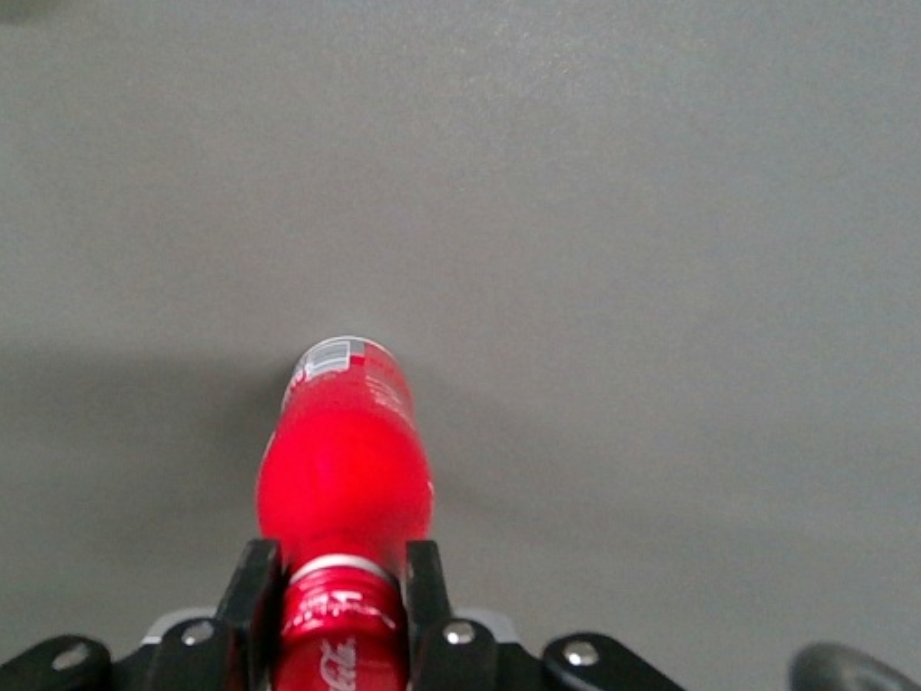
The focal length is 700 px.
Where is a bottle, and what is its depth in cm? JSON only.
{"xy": [343, 481], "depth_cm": 16.4}
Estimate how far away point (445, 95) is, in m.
0.280
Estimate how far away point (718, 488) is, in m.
0.326
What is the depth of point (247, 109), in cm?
27.6
